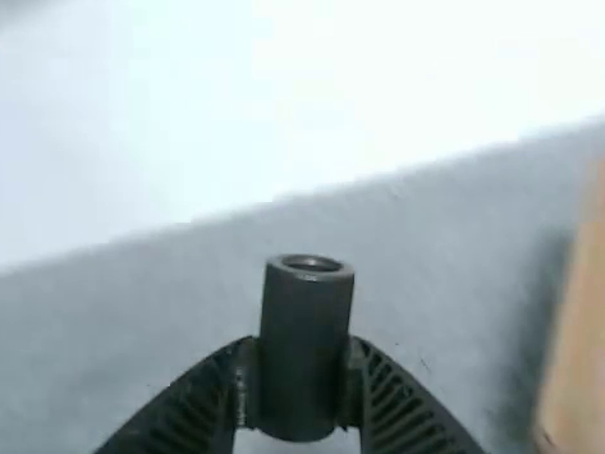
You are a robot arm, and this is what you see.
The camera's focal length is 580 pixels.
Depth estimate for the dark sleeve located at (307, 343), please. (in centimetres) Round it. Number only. 11
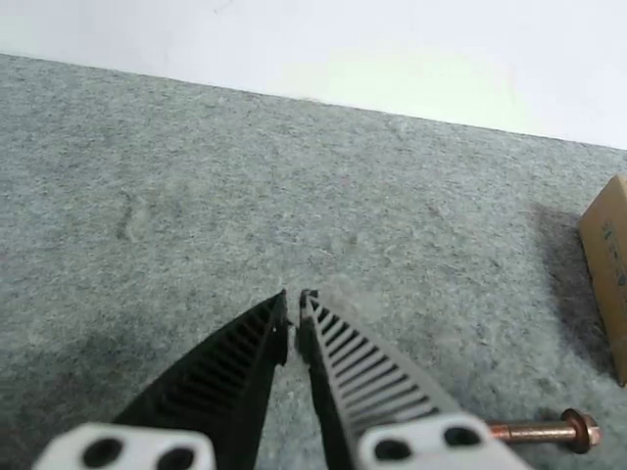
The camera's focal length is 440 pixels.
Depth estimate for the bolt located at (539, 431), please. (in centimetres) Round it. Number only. 21
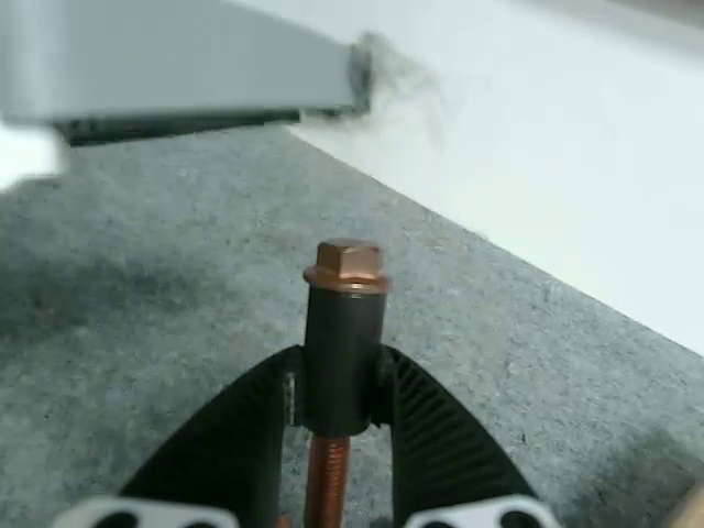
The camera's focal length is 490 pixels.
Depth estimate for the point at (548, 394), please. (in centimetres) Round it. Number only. 32
